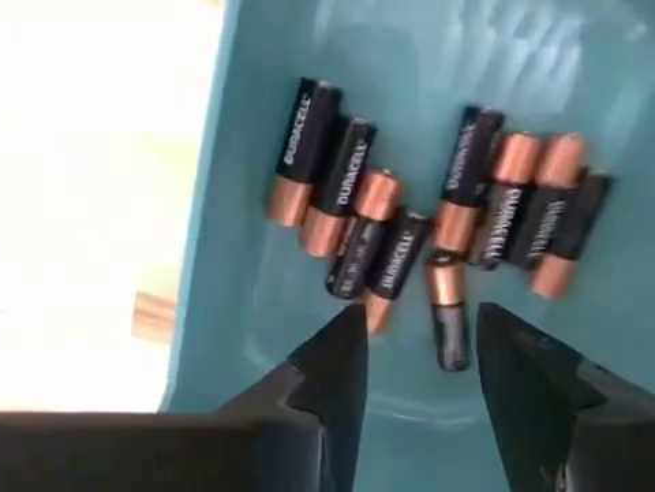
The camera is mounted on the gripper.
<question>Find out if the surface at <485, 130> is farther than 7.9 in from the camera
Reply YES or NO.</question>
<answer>NO</answer>
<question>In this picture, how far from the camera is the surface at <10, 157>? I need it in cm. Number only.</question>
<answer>17.1</answer>
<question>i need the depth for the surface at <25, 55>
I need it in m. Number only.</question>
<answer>0.157</answer>
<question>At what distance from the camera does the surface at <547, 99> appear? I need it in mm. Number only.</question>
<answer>143</answer>
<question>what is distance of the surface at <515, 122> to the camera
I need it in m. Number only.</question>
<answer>0.147</answer>
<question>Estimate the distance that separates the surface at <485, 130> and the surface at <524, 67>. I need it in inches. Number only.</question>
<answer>1.0</answer>
